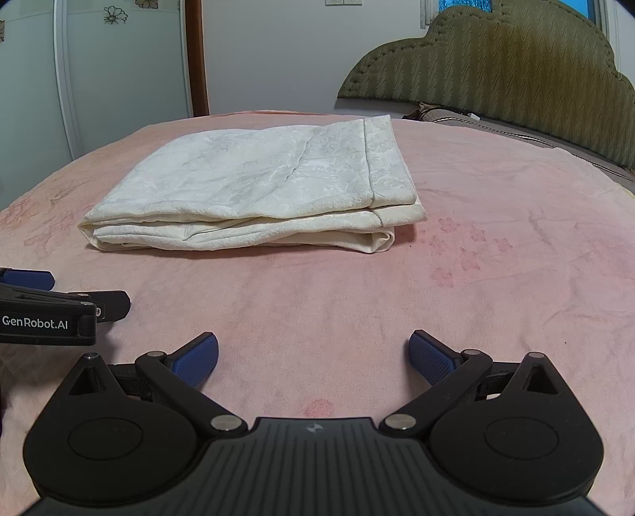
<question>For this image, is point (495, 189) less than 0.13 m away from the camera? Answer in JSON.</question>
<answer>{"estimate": false}</answer>
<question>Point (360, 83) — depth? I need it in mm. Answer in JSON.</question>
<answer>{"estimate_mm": 1149}</answer>
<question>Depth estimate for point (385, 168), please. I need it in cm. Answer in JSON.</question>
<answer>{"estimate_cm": 23.6}</answer>
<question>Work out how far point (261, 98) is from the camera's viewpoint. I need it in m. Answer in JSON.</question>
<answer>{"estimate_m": 1.309}</answer>
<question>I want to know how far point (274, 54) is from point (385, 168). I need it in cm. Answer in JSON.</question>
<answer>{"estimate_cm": 135.5}</answer>
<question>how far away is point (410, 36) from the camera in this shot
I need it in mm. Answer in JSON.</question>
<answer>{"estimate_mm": 984}</answer>
